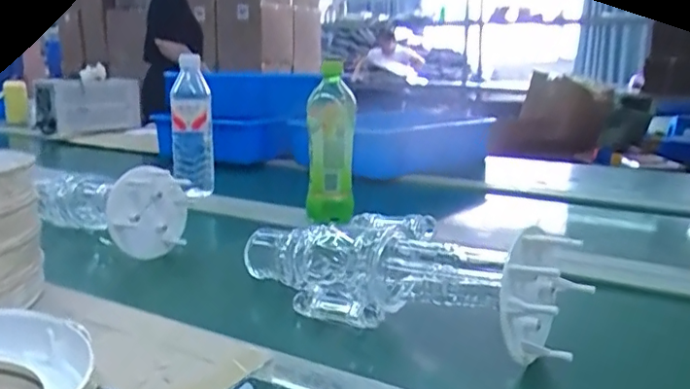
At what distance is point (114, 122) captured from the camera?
6.490 ft

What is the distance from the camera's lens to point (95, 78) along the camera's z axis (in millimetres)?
2026

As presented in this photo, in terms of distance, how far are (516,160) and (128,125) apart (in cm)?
129.7

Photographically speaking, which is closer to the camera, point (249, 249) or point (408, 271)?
point (408, 271)

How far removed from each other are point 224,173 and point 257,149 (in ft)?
0.340

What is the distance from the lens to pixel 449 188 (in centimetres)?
111.0

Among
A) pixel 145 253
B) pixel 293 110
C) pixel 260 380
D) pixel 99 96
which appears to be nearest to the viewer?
pixel 260 380

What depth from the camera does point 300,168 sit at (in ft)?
4.360

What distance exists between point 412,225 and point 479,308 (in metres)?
0.112

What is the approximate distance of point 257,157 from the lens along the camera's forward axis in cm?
143.9

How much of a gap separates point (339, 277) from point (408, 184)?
0.670 m

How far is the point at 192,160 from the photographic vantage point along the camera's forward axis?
998 mm

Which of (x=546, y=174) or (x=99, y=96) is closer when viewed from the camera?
(x=546, y=174)

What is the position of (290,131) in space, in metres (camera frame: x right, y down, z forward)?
(-0.126, -0.144, 1.347)

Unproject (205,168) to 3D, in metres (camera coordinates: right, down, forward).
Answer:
(-0.237, -0.044, 0.994)

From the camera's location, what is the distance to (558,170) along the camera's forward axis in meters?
1.333

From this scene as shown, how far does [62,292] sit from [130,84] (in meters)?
1.687

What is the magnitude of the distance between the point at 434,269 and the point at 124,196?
378 mm

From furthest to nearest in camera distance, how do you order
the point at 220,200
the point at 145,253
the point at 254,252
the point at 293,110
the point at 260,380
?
the point at 293,110 → the point at 220,200 → the point at 145,253 → the point at 254,252 → the point at 260,380

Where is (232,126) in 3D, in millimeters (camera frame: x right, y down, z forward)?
(-284, -171, 1482)

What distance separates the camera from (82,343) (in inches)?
16.85

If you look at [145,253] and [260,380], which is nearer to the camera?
[260,380]

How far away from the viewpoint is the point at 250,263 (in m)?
0.638
